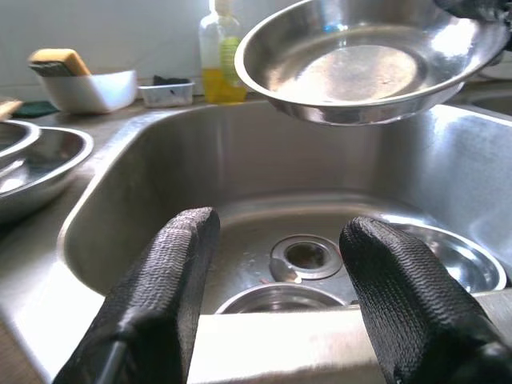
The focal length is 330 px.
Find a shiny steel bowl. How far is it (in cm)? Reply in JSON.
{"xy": [333, 62], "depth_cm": 26.4}
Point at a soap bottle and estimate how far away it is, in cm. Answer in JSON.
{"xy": [219, 28], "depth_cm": 49.0}
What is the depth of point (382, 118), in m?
0.180
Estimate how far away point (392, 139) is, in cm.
53.6
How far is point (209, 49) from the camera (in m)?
0.500
